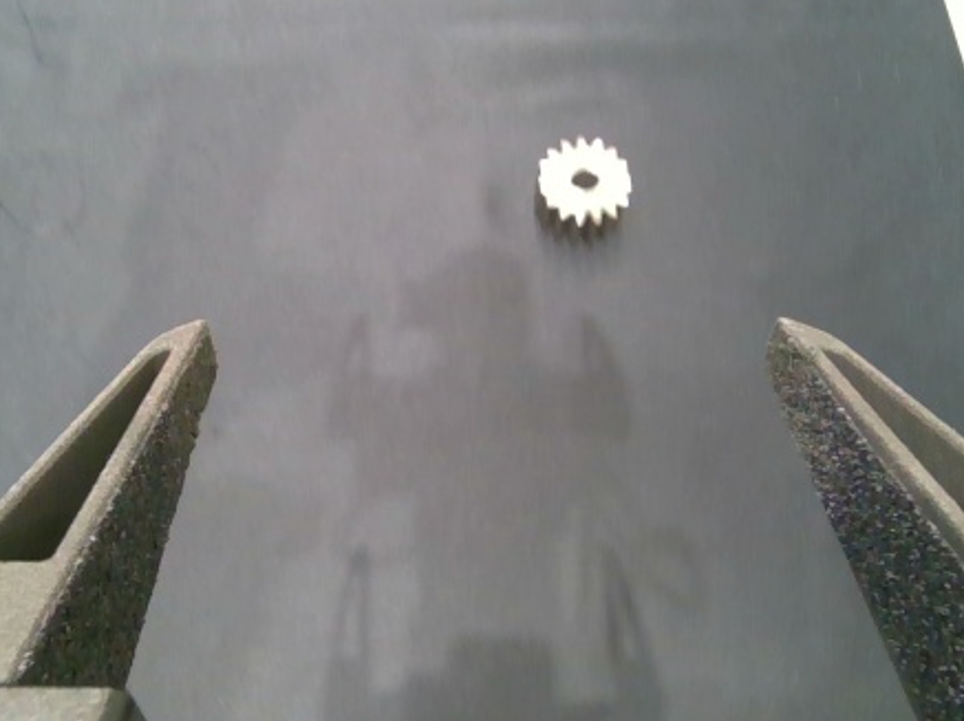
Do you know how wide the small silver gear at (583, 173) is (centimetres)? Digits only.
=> 4.1
